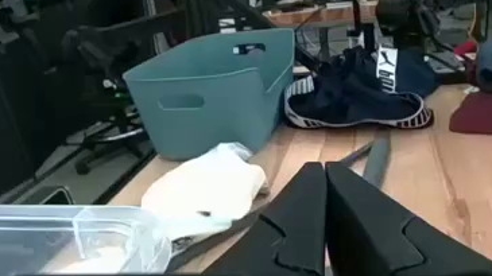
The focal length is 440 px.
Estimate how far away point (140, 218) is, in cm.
17.7
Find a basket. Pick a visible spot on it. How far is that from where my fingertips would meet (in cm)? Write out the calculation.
Where the fingertips would meet: pixel (334, 188), depth ≈ 10.9 cm
Basket: pixel (206, 88), depth ≈ 50.7 cm
Ahead = object depth − fingertip depth = 50.7 − 10.9 = 39.8 cm
Right of the fingertips ≈ -10.9 cm
Down from the fingertips ≈ -4.9 cm
Distance = √(ahead² + right² + down²) = √(39.8² + (-10.9)² + (-4.9)²) = 41.6 cm
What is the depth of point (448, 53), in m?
0.737
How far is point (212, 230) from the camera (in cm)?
40.4
